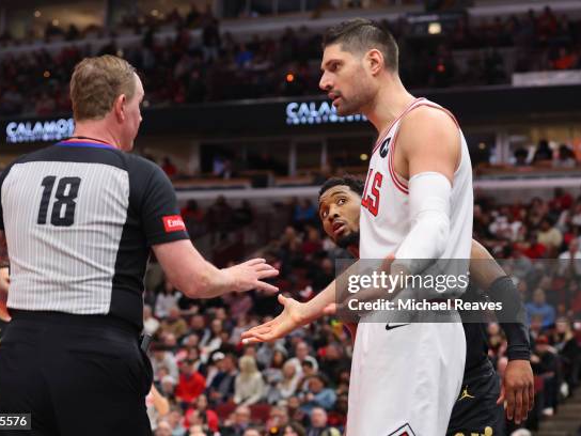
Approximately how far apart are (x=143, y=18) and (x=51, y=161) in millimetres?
66042

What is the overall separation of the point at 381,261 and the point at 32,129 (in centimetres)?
5357

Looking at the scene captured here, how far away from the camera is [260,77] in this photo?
57557mm

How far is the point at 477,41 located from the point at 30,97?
55.4 ft

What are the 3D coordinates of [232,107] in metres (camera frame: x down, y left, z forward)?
(-3.26, 1.72, 56.74)

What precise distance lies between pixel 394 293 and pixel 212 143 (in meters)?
59.2

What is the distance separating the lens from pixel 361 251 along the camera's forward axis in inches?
315

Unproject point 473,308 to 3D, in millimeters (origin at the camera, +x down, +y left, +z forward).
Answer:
(400, -812, 8537)

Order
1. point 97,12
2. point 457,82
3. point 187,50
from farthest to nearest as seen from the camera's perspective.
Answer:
point 97,12 > point 187,50 > point 457,82

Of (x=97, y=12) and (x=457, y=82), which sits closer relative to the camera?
(x=457, y=82)

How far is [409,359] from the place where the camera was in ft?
24.0

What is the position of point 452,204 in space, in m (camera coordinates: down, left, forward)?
(-0.05, -0.64, 7.60)

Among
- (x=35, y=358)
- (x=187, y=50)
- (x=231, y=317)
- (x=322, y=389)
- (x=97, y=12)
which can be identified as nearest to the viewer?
(x=35, y=358)

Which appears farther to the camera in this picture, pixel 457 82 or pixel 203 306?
pixel 457 82

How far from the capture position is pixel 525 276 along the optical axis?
110ft

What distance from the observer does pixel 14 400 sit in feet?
23.1

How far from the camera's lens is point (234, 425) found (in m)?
28.1

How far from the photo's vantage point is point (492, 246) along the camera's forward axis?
38.3m

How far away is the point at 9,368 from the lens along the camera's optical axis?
279 inches

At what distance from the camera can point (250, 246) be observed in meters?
54.7

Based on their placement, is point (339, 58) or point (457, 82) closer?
point (339, 58)

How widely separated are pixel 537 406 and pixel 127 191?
67.0ft

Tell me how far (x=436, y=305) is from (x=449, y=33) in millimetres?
49198
